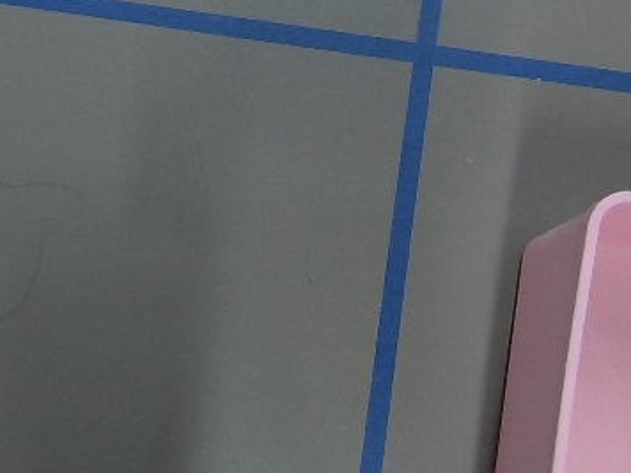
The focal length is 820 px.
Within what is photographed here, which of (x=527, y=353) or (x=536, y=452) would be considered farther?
(x=527, y=353)

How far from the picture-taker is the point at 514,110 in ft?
1.32

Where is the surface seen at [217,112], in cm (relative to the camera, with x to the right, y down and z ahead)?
(-4.8, -6.0, 39.5)

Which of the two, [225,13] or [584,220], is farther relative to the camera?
[225,13]

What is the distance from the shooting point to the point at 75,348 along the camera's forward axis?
38.4 centimetres

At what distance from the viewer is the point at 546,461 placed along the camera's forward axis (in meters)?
0.30

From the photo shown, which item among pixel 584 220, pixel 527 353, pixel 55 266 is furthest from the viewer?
pixel 55 266

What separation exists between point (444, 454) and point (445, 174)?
0.434 feet

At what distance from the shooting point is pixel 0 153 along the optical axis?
387 millimetres

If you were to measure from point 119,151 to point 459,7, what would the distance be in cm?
18.1

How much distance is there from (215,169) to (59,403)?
0.434 ft

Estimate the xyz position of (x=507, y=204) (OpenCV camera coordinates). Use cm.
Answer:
(9.2, -1.6, 40.0)

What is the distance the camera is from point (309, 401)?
39.0 centimetres

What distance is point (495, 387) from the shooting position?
39.5 cm

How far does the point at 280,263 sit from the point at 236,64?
0.10 m

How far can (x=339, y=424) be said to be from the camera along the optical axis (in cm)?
39.0

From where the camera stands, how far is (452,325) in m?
0.40

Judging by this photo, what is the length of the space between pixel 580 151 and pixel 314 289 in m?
0.15

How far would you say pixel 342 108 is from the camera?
1.307ft

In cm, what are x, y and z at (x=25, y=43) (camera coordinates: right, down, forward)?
(-14.2, -9.5, 39.1)

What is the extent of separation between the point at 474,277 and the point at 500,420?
2.68 inches

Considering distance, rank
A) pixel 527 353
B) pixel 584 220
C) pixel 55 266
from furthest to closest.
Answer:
pixel 55 266
pixel 527 353
pixel 584 220

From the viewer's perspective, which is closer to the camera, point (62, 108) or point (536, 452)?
point (536, 452)
